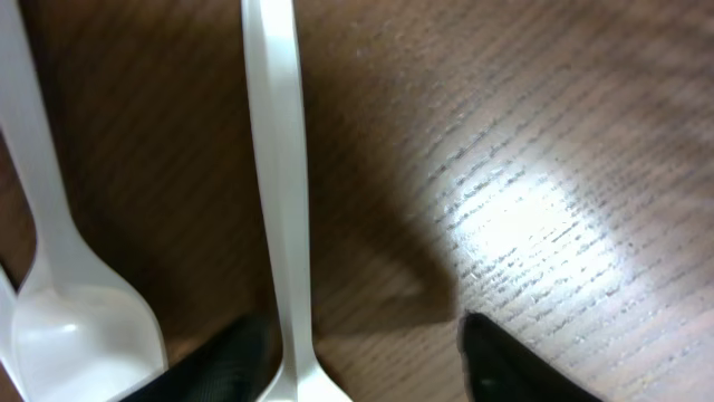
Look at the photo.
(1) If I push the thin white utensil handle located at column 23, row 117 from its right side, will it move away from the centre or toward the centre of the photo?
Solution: away from the centre
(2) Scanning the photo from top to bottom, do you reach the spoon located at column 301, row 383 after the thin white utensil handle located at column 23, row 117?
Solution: yes
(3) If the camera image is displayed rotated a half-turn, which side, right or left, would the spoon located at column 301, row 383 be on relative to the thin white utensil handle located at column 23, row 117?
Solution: left
